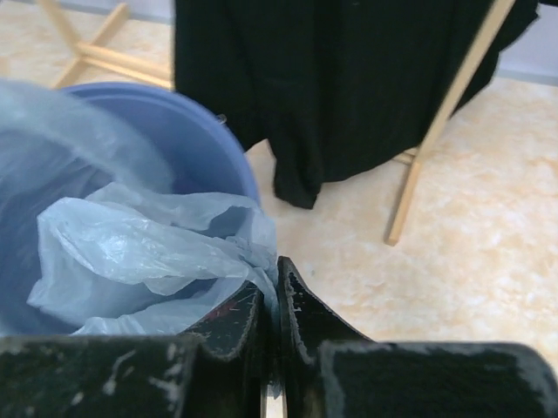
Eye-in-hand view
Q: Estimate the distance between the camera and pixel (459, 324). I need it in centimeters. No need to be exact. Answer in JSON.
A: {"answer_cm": 46}
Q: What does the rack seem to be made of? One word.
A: Wood
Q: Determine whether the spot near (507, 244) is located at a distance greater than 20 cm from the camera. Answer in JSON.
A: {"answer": true}
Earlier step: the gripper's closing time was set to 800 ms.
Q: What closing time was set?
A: The closing time was set to 800 ms.
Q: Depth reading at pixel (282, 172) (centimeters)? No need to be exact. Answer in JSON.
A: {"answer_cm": 39}
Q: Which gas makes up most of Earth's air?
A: Nitrogen gas
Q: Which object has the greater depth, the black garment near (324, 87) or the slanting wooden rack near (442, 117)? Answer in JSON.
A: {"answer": "slanting wooden rack"}
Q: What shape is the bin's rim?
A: The bin's rim is round.
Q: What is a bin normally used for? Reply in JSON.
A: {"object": "bin", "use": "holding rubbish"}
